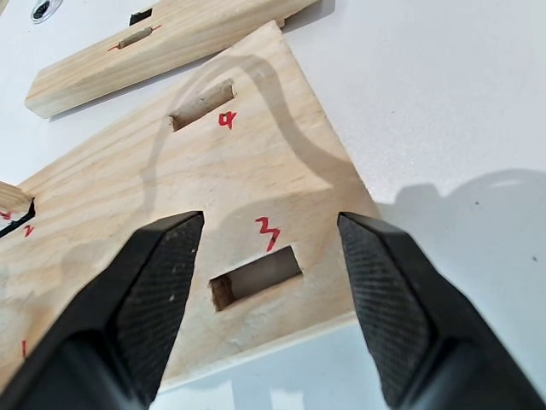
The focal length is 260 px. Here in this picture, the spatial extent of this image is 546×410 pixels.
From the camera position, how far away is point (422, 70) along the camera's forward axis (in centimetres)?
14.6

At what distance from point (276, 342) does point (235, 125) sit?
0.103 metres

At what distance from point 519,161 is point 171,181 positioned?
0.170 metres

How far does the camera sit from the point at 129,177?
0.154 meters

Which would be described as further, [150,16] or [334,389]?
[150,16]

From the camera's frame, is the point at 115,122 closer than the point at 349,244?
No

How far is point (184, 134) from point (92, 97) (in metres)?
0.131

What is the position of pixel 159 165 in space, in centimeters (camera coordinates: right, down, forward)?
(-6.2, -2.6, 14.5)

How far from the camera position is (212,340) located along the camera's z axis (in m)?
0.112

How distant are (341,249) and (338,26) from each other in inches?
6.01

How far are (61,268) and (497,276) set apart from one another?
225mm

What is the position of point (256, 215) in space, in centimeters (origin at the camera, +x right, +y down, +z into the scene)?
(-0.7, 0.2, 11.6)

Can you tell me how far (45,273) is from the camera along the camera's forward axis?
15.6cm

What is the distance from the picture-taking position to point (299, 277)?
0.108 m

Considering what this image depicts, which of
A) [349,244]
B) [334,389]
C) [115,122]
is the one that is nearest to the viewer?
[349,244]

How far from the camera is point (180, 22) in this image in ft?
0.614

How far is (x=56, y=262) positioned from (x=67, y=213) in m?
0.031

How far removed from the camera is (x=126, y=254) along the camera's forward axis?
0.066 m

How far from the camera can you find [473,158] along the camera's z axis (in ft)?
0.418

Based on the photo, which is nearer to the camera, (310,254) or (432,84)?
(310,254)

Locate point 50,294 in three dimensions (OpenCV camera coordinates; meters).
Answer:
(-0.127, 0.048, 0.149)

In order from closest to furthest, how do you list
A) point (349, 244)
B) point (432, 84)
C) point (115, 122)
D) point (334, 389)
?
1. point (349, 244)
2. point (334, 389)
3. point (432, 84)
4. point (115, 122)

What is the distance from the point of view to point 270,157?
0.122 m
